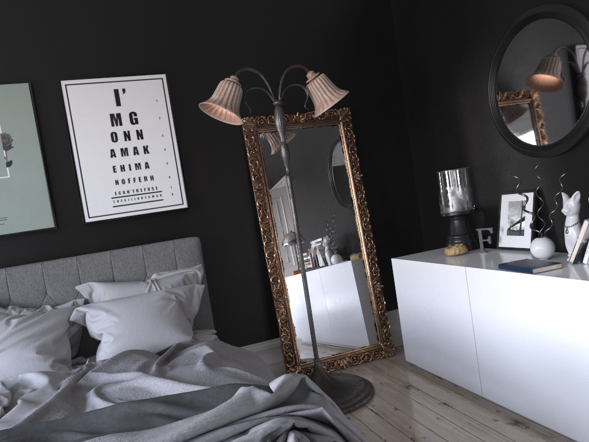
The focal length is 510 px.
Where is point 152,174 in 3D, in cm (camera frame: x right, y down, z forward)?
(-110, -44, 394)

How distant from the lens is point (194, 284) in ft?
12.0

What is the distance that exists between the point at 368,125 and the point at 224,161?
1371mm

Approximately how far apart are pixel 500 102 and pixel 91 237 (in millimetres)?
3126

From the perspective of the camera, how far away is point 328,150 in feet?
14.5

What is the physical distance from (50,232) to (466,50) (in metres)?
3.37

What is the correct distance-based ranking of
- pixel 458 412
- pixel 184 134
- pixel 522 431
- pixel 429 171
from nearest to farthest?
pixel 522 431, pixel 458 412, pixel 184 134, pixel 429 171

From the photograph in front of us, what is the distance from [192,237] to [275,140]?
3.53 ft

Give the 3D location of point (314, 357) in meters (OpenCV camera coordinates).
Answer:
(0.15, 0.92, 3.72)

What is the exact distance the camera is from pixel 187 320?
11.3 ft

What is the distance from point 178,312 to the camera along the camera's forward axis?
3.40 meters

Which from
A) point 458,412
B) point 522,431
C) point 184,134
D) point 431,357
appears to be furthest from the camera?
point 184,134

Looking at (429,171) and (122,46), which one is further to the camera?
(429,171)

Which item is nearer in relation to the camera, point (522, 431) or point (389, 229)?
point (522, 431)

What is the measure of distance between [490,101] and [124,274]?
2.91 metres

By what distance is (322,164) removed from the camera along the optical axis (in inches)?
173

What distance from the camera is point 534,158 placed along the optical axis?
3.38 m

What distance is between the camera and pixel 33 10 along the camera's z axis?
12.2ft

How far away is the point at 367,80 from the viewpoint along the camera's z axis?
180 inches

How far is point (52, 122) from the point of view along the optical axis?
3.76 metres

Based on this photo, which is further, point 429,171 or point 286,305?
point 429,171

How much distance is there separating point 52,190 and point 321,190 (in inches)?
82.7

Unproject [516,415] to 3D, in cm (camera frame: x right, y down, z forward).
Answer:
(132, 109, 303)
